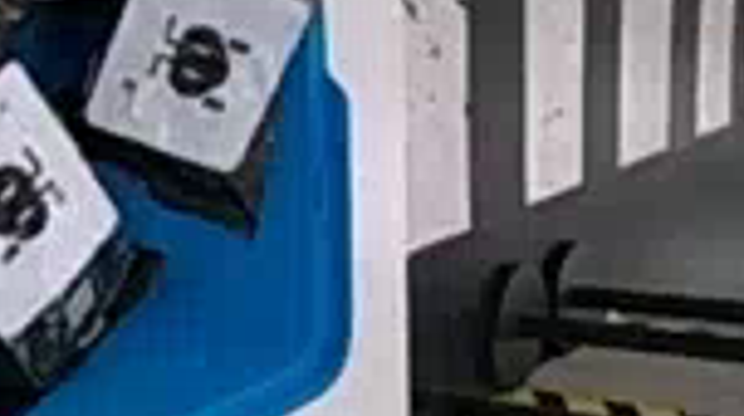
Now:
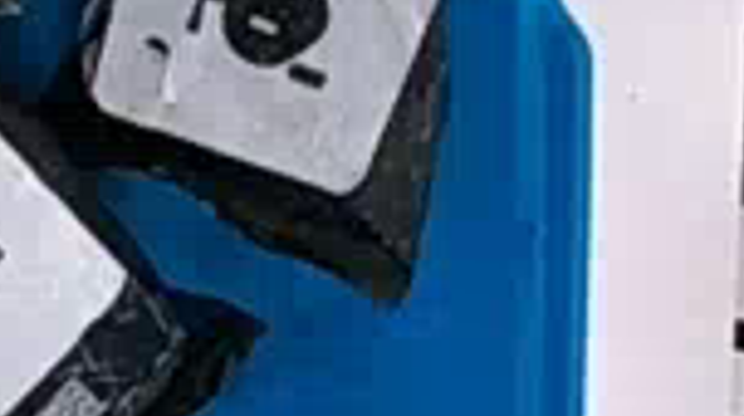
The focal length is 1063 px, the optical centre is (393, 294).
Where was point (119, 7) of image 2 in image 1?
[109, 61]
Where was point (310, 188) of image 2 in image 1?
[207, 170]
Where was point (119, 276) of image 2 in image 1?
[115, 216]
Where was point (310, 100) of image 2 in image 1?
[213, 118]
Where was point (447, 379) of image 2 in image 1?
[268, 303]
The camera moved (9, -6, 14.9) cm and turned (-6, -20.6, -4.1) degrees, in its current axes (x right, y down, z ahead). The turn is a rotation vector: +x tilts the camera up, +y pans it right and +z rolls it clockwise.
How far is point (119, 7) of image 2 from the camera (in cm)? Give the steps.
Same point in image 1: (109, 61)
Lens distortion: small
Corrected for the turn = (109, 61) rotated by (6, 20.6, 4.1) degrees = (517, -58)
Disparity in x = 517 - 119 = 398 px
Pixels from centre = 517 - 393 = 124 px
Depth = (focal length * move right - pixels from centre * move ahead) / disparity = (1063 * 9 - 124 * 14.9) / 398 = (9567 - 1847.6) / 398 = 7719.4 / 398 = 19.4 cm
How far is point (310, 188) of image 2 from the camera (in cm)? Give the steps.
Same point in image 1: (207, 170)
Lens distortion: small
Corrected for the turn = (207, 170) rotated by (6, 20.6, 4.1) degrees = (607, 54)
Disparity in x = 607 - 310 = 297 px
Pixels from centre = 607 - 393 = 214 px
Depth = (focal length * move right - pixels from centre * move ahead) / disparity = (1063 * 9 - 214 * 14.9) / 297 = (9567 - 3188.6) / 297 = 6378.4 / 297 = 21.5 cm
